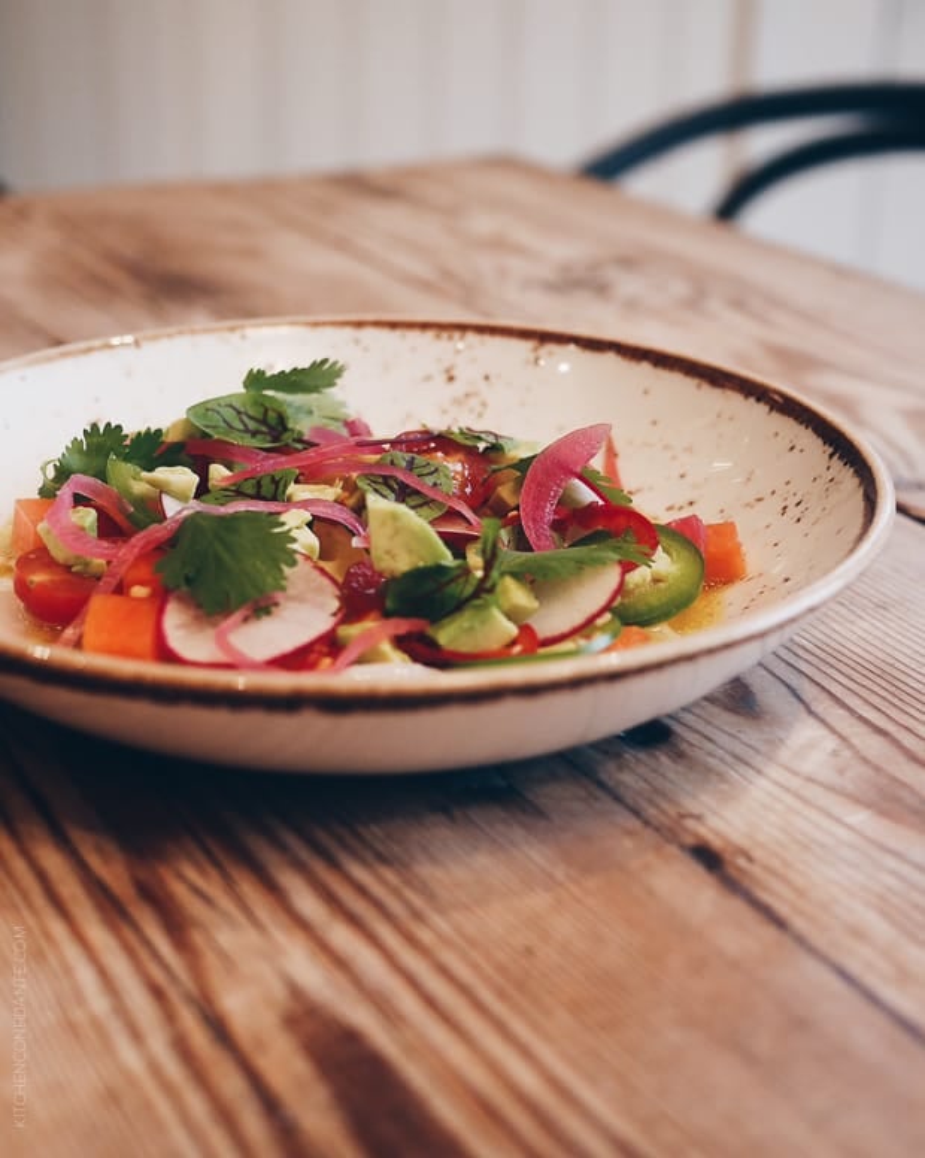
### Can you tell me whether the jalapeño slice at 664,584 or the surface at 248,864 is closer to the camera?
the surface at 248,864

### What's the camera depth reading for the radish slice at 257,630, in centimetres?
47.9 cm

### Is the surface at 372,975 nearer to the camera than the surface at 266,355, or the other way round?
the surface at 372,975

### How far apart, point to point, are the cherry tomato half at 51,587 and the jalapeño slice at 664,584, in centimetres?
15.5 cm

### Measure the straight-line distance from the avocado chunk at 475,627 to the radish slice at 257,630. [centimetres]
5.0 cm

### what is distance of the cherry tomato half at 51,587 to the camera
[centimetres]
52.5 cm

